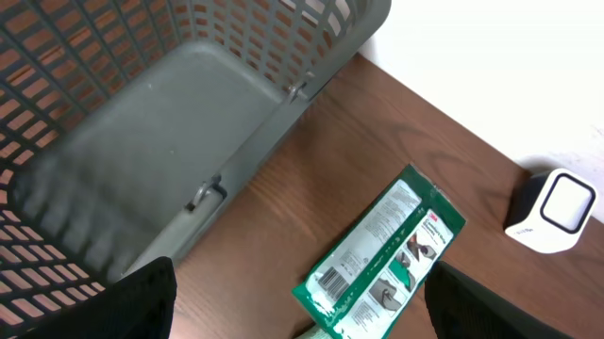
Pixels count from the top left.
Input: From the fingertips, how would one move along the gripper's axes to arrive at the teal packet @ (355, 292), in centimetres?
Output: Right by 7.1cm / down by 26.8cm / forward by 23.6cm
